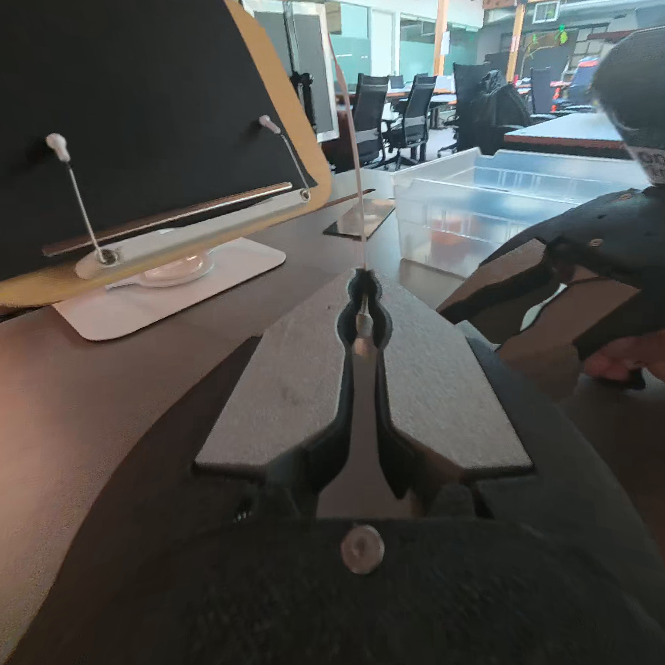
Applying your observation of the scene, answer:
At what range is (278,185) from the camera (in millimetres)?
359

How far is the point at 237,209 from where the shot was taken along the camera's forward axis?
0.33 m

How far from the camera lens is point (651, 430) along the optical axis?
0.21m

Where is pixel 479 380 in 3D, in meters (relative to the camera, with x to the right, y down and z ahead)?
(0.035, 0.010, 0.081)

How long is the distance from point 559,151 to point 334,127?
1.10m

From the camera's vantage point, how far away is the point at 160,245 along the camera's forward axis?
274 mm

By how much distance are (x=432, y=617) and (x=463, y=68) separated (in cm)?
242.1

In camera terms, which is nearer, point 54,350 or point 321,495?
point 321,495

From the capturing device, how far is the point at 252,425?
7.6 cm

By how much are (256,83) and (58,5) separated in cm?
15.9

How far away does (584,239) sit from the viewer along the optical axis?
0.18m

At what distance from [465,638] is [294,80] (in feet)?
3.36

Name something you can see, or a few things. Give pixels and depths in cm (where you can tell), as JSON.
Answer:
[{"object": "clear plastic bin", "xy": [491, 202]}, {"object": "white-based stand", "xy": [165, 293], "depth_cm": 39.4}, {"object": "thin white rod", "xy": [358, 174], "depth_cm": 31.0}]

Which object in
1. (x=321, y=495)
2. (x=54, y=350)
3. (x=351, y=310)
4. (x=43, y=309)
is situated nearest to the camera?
(x=351, y=310)

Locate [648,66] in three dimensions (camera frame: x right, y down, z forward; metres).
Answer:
(0.123, -0.104, 0.116)

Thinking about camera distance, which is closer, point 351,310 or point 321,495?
point 351,310

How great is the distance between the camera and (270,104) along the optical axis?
36.9 centimetres

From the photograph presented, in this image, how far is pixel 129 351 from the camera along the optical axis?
1.060 feet
